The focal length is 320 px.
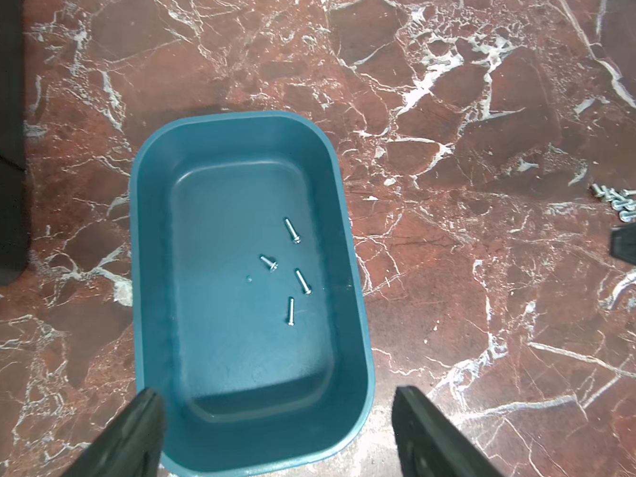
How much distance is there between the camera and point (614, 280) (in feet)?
1.231

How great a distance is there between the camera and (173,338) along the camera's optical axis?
266 millimetres

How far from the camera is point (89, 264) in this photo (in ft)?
0.879

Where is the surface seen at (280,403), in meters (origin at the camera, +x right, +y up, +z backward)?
(-0.035, -0.132, -0.280)

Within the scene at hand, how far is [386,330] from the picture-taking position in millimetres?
316

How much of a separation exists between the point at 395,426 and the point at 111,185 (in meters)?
0.304

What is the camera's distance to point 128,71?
0.995 feet

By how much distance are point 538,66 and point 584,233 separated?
0.189 m

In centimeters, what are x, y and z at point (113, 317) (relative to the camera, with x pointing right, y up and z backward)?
(-18.3, -6.6, -26.6)

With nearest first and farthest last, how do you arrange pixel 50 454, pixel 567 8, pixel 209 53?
pixel 50 454 < pixel 209 53 < pixel 567 8

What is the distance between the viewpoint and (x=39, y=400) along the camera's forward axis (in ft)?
0.801

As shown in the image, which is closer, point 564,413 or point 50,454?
point 50,454

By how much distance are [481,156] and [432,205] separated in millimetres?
82

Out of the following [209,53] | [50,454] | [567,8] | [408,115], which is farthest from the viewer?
[567,8]

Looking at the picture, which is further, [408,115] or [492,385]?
[408,115]

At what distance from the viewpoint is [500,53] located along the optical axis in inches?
15.71

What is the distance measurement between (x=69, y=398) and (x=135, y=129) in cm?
23.5

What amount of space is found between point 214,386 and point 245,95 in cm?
26.7

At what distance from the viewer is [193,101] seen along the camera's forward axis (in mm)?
312

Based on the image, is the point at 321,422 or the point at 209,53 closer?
the point at 321,422

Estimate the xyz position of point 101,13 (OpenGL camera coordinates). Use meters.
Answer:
(-0.237, 0.231, -0.307)

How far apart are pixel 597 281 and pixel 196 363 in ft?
1.337

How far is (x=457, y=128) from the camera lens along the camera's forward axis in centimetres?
37.0
